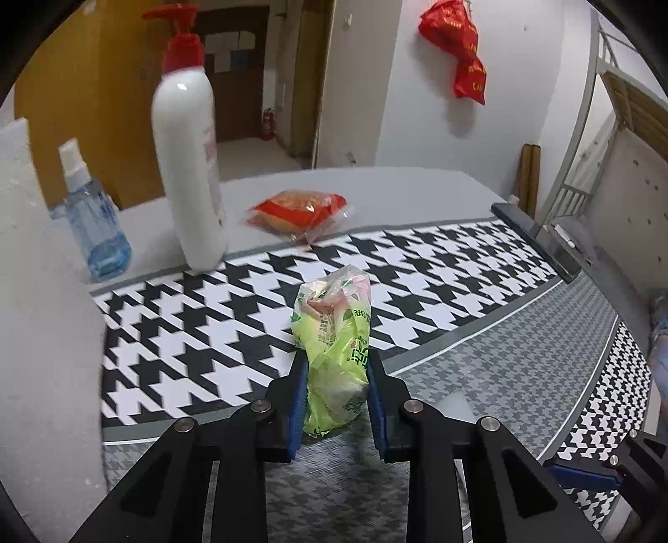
the black-and-white houndstooth mat at pixel [201, 318] further than 4 inches from cam
Return a boolean. Answer: true
Give an estimate of the distance between the spot at pixel [500, 206] and the crumpled green plastic packet at pixel [334, 334]. In inches, please. Answer: Best guess: 13.9 inches.
I'd like to know which is nearer the camera: the red snack packet at pixel [299, 211] or the white pump bottle at pixel [188, 167]. Answer: The white pump bottle is the nearer one.
Does the crumpled green plastic packet at pixel [334, 334] appear deeper in the image than the spot at pixel [330, 208]? Return a boolean. Answer: false
Which is closer to the camera if you compare the spot at pixel [466, 128] and the spot at pixel [371, 350]? Answer: The spot at pixel [371, 350], it seems.
If I'm looking through this camera, how far away is the spot at pixel [294, 475] (inches)? Answer: Approximately 3.9 inches.
Would you say the spot at pixel [145, 143] sits under 100 inches away from the camera? Return a boolean. Answer: true
